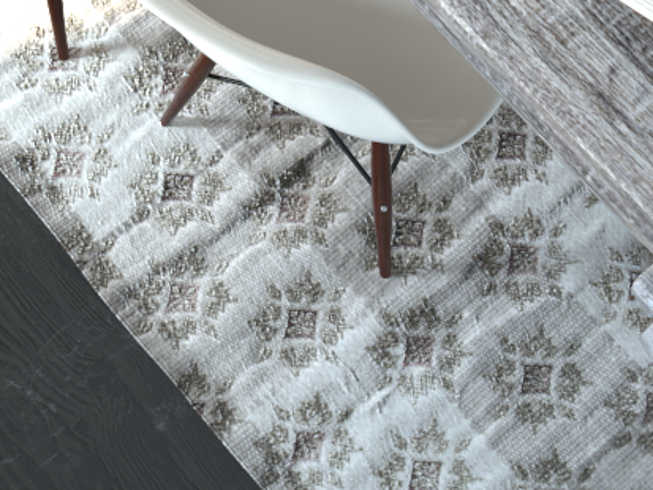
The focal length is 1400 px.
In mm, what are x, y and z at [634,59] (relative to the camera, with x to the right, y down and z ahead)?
(264, -160, 1213)

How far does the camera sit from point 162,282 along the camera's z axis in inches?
77.1

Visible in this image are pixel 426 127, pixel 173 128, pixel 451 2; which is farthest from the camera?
pixel 173 128

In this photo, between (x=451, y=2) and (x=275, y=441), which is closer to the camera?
(x=451, y=2)

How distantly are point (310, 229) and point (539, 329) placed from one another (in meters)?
0.34

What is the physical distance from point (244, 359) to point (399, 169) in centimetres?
35

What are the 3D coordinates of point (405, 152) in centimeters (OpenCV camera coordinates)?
(11, -13, 201)

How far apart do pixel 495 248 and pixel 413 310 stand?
0.48ft

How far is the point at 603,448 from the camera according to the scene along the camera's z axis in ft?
6.23

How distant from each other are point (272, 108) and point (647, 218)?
0.93 metres

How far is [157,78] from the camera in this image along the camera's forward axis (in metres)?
2.04

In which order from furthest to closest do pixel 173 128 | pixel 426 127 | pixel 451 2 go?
pixel 173 128
pixel 426 127
pixel 451 2

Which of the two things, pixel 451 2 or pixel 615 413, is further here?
pixel 615 413

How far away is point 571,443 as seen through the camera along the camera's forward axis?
1.90 metres

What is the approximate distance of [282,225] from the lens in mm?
1979

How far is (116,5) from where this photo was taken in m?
2.07

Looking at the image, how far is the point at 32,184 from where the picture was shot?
1997 mm

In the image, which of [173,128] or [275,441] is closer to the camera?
[275,441]

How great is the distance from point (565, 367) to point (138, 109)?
70cm

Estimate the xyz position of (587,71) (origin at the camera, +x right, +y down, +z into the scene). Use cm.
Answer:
(22, -15, 121)

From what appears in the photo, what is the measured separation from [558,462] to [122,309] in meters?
0.62

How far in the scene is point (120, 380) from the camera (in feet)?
6.33

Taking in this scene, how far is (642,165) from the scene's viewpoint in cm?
119
